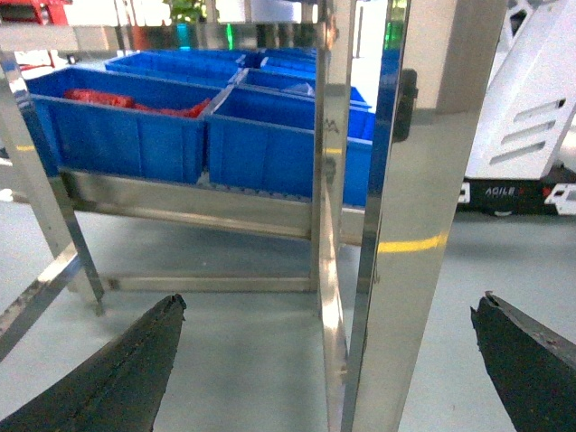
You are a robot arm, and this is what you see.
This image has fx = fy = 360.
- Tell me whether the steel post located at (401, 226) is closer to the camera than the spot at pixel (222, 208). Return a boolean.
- True
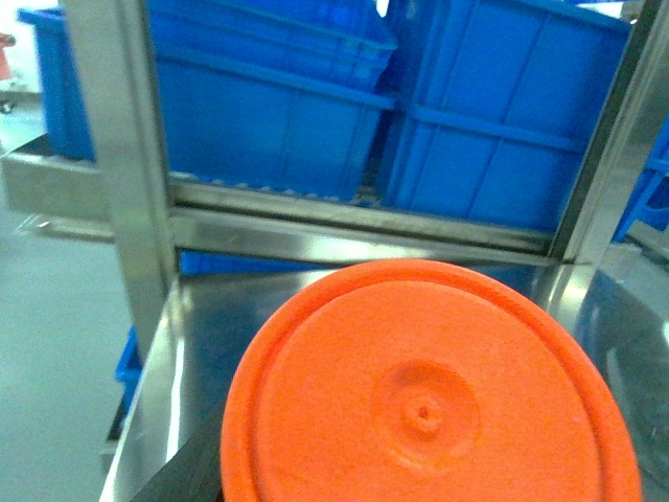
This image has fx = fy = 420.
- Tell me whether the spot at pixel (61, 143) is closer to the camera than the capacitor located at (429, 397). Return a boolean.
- False
